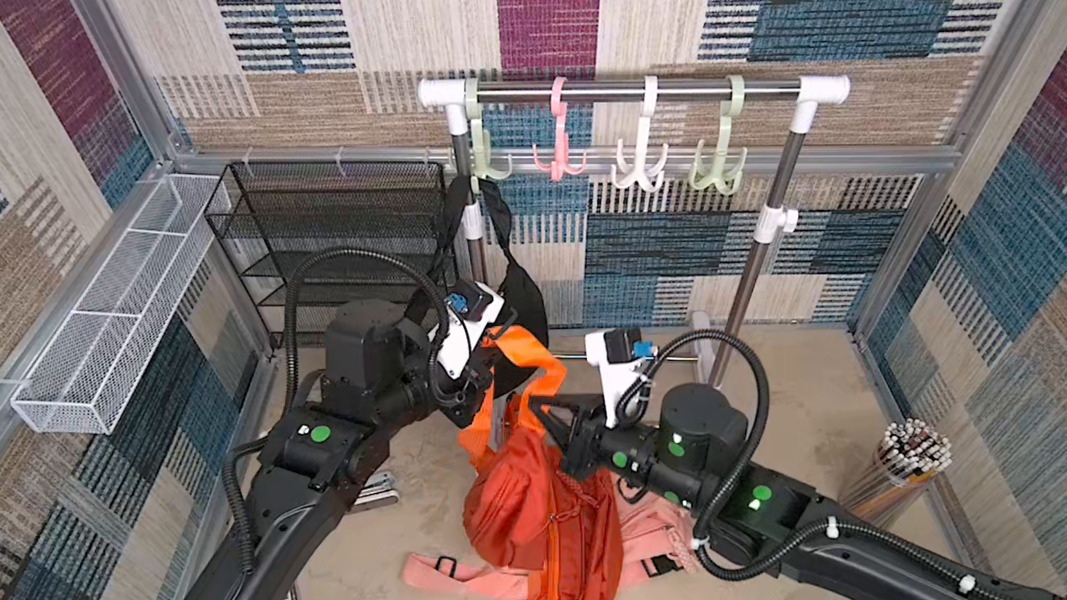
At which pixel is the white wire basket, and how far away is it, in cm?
(165, 226), 90.7 cm
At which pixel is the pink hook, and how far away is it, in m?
(560, 170), 0.760 m
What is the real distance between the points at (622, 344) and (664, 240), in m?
0.60
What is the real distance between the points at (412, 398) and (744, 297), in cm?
55.0
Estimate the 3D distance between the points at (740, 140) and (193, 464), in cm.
101.5
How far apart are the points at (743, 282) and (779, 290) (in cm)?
35.5
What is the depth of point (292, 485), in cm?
47.8
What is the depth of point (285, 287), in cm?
112.1
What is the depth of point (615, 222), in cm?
108.2
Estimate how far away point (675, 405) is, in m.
0.52
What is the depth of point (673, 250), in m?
1.13
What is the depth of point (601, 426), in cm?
58.7
